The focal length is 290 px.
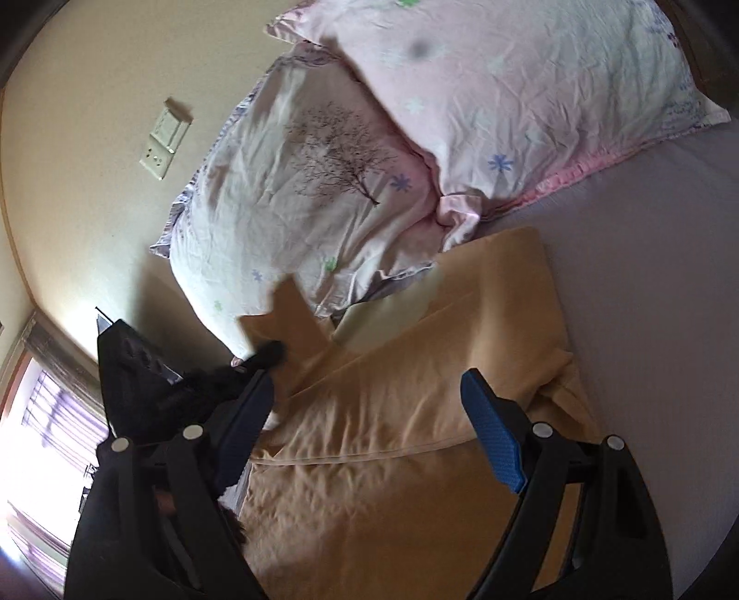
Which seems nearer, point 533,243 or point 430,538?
point 430,538

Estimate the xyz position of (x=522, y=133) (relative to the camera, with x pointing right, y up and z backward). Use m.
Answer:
(0.146, 0.159, -0.203)

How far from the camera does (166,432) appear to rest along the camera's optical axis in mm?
159

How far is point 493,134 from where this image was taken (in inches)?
8.52

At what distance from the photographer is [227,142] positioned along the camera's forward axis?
0.297 meters

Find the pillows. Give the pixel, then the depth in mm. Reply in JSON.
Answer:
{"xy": [324, 184], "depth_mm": 304}

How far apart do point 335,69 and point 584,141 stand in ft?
0.948

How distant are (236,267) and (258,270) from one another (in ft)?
0.129

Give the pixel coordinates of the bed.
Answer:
(646, 277)

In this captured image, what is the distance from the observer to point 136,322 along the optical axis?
910 millimetres

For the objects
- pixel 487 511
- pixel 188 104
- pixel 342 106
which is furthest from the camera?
pixel 188 104

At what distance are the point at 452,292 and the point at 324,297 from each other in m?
0.174

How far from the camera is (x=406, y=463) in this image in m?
0.195

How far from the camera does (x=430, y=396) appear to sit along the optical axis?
21.9cm

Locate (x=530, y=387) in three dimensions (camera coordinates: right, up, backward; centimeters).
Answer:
(10.1, -5.3, -14.9)

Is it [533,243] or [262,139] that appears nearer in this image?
[533,243]

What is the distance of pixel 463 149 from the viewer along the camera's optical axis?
0.241 metres

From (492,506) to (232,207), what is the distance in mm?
413

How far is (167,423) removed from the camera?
16.3cm
